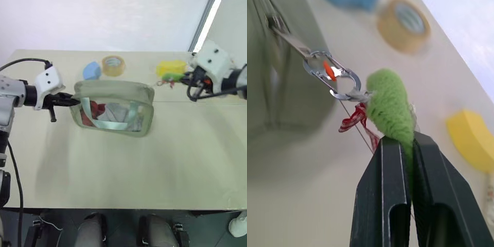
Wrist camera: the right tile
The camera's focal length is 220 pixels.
Q: how far away is the green plush keychain @ (x=392, y=108) from the camera in this shot
(Unit: millimetres) No need to be exact.
A: 86 mm
Q: Okay, the point at (x=382, y=120) versus the point at (x=386, y=23): which one's closer to the camera?
A: the point at (x=382, y=120)
Q: How far is the point at (x=464, y=119) from me, looking through this camera in millimetres? No need to be exact.
A: 400 mm
Q: If I'm looking through this camera, how far away is the point at (x=492, y=109) in millimetres? No need to be exact.
A: 579 mm
